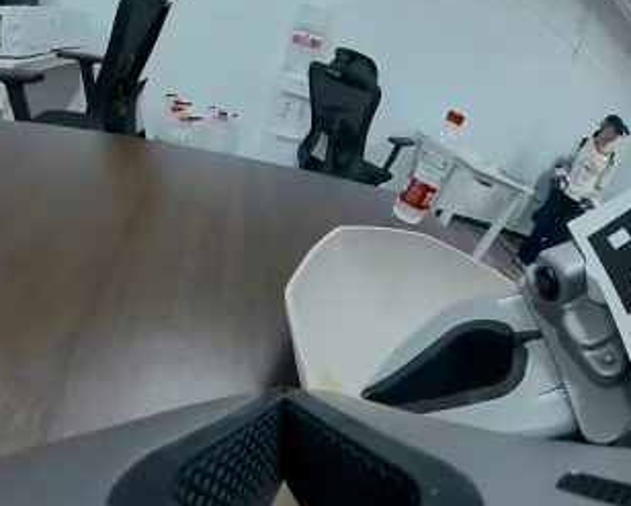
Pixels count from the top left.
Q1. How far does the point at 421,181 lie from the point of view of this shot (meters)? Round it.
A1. about 0.57 m

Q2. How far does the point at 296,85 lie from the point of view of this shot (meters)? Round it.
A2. about 2.03 m

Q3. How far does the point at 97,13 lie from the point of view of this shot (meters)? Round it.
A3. about 1.52 m

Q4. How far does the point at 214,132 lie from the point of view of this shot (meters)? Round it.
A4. about 1.92 m

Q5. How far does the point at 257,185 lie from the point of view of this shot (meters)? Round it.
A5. about 0.53 m

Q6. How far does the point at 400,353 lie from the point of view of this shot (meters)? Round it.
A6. about 0.18 m

